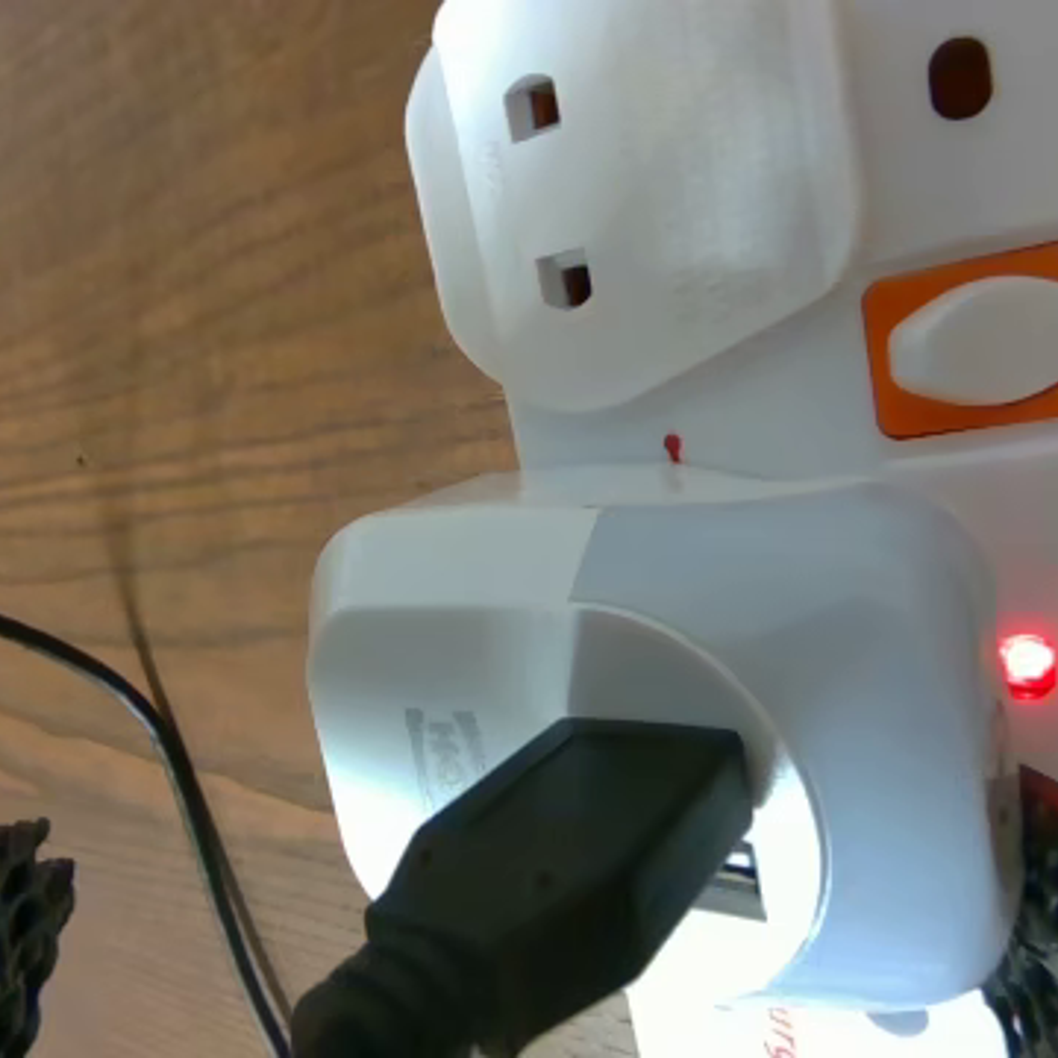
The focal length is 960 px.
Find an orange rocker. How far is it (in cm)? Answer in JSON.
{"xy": [1003, 321], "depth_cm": 8.7}
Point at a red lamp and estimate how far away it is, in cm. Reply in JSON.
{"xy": [1033, 662], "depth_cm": 9.2}
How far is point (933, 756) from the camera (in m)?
0.07
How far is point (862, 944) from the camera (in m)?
0.07
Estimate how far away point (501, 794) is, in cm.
6.7
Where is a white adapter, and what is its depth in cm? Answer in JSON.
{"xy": [653, 709], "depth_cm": 7.5}
